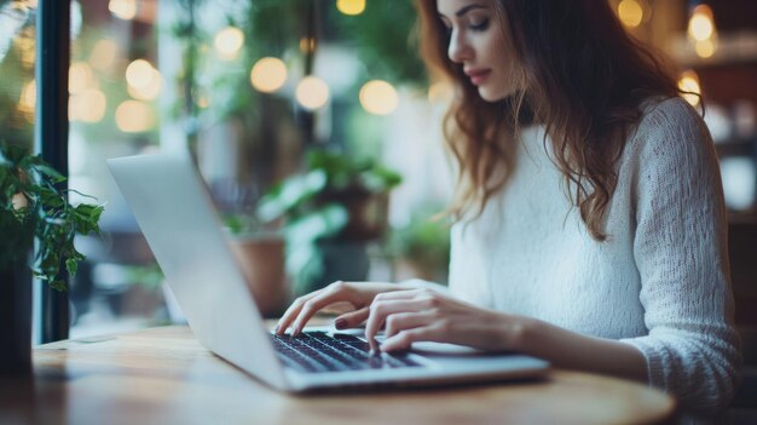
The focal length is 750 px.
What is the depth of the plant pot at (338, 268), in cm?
332.8
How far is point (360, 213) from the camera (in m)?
3.270
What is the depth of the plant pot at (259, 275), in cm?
309.6
